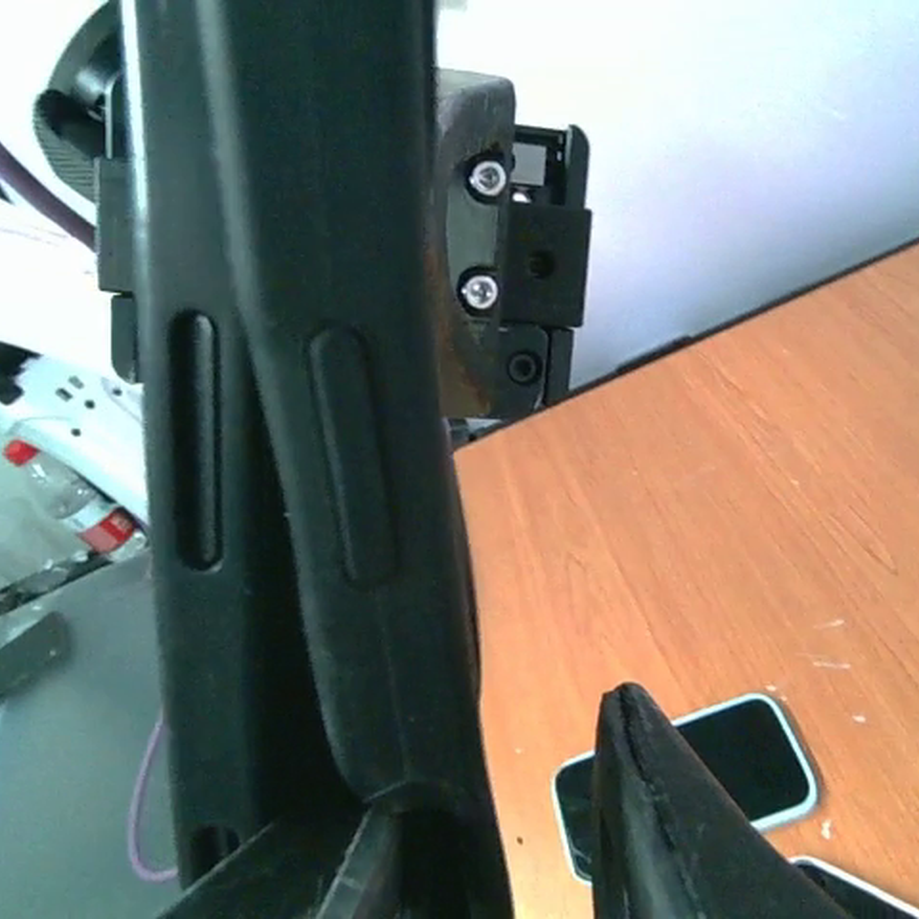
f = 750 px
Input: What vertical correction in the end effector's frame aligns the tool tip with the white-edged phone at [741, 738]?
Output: 11.5 inches down.
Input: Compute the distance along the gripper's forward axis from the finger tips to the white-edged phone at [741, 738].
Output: Approx. 10.1 inches.
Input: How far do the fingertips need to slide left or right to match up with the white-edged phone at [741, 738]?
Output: 5.3 inches to the right.
